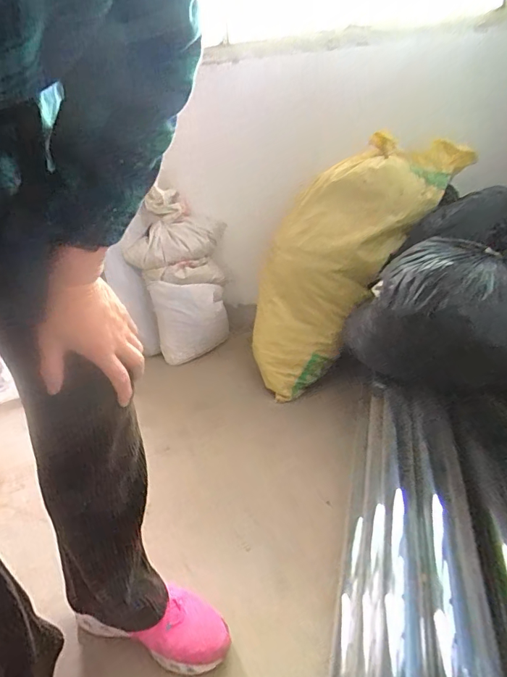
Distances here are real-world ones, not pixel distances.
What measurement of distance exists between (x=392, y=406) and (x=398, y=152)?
817 millimetres

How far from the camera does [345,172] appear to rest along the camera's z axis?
135.7 cm

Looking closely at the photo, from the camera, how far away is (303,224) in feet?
4.477

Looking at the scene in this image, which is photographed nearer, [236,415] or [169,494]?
[169,494]

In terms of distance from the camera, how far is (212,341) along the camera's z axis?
167.0cm

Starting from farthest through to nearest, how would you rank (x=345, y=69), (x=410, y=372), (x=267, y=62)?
(x=267, y=62)
(x=345, y=69)
(x=410, y=372)

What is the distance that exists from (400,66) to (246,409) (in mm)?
1232

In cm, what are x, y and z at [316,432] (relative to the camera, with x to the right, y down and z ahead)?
(18.1, 26.9, 122.9)

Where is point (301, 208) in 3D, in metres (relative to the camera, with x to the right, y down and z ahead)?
(0.156, -0.420, 1.386)

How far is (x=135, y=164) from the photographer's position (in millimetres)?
394

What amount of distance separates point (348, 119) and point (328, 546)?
4.431ft

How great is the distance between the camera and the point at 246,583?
79.7 cm

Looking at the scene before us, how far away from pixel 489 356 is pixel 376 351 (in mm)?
260

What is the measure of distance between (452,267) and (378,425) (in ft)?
1.308

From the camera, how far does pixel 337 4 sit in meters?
1.486

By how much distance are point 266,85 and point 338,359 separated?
1.149 metres

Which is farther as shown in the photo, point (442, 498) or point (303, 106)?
point (303, 106)

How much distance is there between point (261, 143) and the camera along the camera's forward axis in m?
1.768

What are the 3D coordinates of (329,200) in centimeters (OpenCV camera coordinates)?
(23.4, -42.7, 132.9)

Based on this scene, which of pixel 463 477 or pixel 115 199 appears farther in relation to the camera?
pixel 463 477

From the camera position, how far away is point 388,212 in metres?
1.219

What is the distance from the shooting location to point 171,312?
5.350 feet

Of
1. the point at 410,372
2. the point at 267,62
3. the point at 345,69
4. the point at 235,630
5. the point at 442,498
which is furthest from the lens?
the point at 267,62
